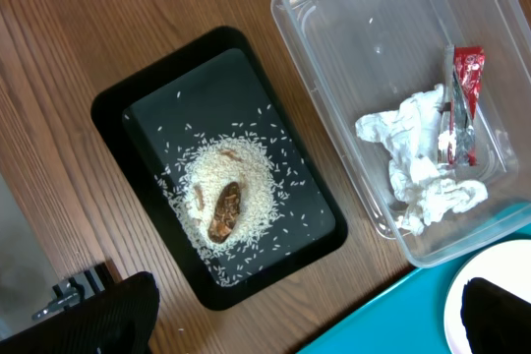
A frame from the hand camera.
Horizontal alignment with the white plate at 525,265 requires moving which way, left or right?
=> right
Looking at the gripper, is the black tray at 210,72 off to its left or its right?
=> left
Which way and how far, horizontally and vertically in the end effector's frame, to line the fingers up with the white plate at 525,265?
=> 10.5 inches right, 7.8 inches down
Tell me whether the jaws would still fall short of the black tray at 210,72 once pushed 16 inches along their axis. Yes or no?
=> no
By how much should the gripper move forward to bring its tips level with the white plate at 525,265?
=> 9.3 inches
